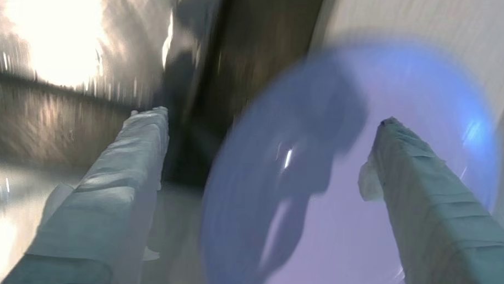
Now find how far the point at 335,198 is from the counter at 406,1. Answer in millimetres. approx 136 mm
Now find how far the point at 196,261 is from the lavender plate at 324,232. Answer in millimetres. approx 86 mm
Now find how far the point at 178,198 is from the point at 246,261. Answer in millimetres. approx 57 mm
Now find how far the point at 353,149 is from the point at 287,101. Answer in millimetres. approx 60 mm
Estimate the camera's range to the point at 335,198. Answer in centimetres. I'd say 23.5 cm.
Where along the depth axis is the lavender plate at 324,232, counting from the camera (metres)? Maybe 0.237 m.
